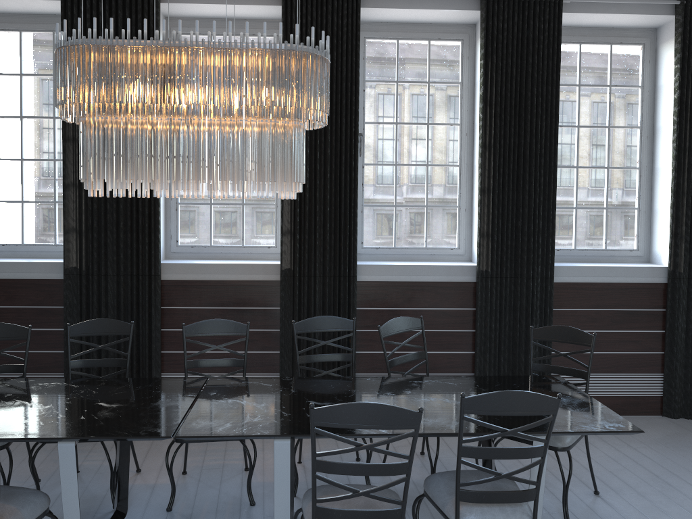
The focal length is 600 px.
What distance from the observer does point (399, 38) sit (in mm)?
4976

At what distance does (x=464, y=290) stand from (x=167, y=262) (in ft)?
7.71

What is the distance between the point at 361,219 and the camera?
16.5 ft

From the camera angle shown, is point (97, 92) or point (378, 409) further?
point (97, 92)

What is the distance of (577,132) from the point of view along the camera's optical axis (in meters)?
5.07

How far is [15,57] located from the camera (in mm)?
4888

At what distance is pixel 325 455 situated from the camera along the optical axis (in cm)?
216

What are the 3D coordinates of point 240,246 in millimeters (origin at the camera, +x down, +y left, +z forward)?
(90, 876, 4993)

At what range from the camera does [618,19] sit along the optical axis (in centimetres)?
485

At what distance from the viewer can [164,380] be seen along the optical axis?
326 cm

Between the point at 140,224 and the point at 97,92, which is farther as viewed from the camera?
the point at 140,224

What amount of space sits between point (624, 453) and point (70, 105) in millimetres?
4005

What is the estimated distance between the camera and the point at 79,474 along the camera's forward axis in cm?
367

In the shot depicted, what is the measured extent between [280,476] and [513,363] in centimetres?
271

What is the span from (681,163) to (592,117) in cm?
80

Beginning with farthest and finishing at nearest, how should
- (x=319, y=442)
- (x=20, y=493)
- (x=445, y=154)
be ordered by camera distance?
(x=445, y=154), (x=319, y=442), (x=20, y=493)

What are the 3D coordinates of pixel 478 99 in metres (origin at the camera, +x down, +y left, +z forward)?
(-1.11, -1.08, 4.88)

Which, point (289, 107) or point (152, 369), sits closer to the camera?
point (289, 107)

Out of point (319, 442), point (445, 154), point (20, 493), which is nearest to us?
point (20, 493)

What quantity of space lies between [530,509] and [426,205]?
2.94 metres

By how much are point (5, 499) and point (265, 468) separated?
169 cm

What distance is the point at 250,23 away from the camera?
493 cm

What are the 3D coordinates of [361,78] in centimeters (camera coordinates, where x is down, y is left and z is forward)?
(-130, -13, 497)
